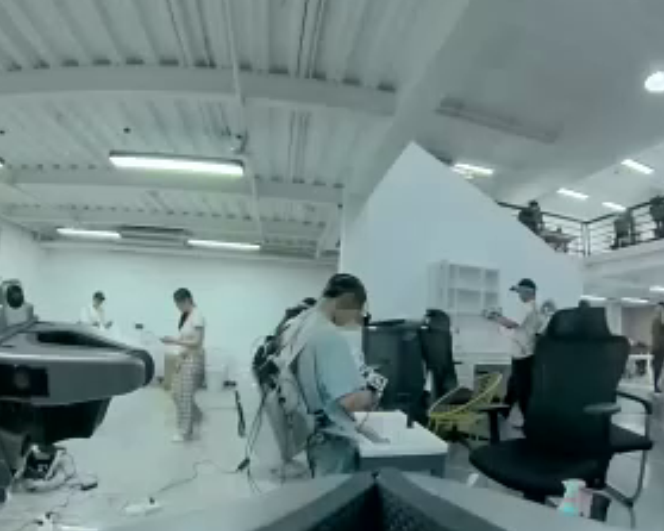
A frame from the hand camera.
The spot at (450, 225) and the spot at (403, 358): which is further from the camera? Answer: the spot at (450, 225)
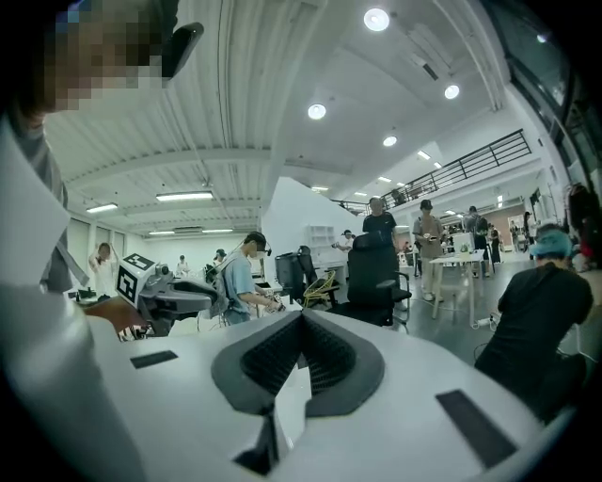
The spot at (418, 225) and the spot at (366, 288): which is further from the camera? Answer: the spot at (418, 225)
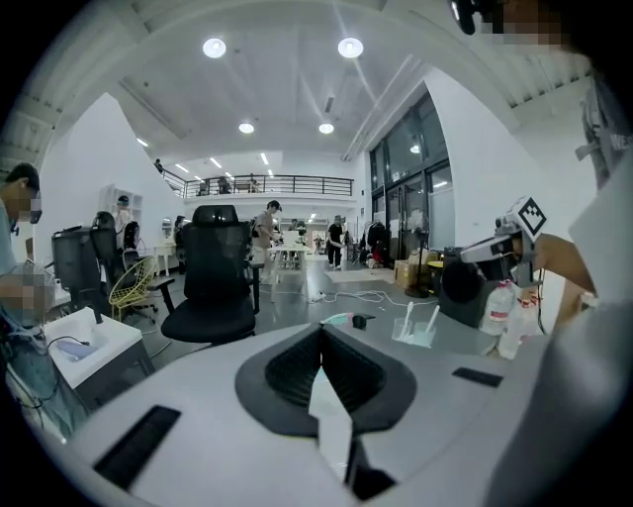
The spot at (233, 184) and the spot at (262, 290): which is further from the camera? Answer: the spot at (233, 184)
